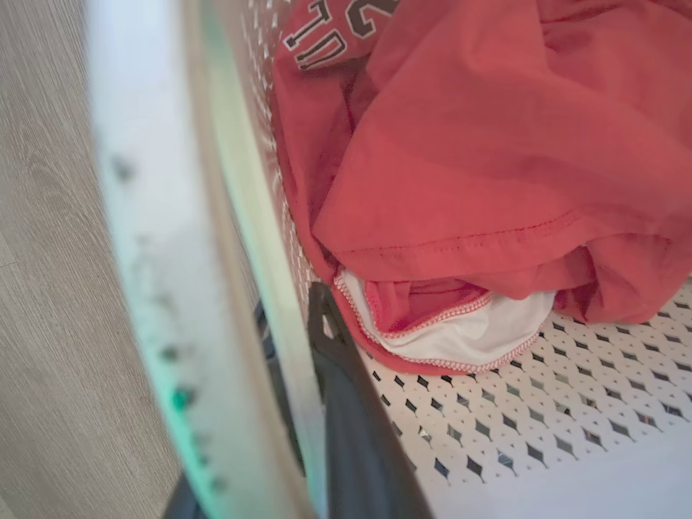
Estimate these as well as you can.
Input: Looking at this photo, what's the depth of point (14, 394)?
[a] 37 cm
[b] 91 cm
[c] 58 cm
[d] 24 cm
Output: [a]
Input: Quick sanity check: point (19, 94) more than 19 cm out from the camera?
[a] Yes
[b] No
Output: [a]
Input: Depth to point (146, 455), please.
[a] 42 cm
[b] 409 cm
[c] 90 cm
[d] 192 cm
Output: [a]
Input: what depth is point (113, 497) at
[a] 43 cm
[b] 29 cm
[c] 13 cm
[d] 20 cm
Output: [a]
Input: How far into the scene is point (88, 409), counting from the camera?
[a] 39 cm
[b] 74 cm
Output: [a]
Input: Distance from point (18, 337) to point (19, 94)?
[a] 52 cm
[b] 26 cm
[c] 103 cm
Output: [b]
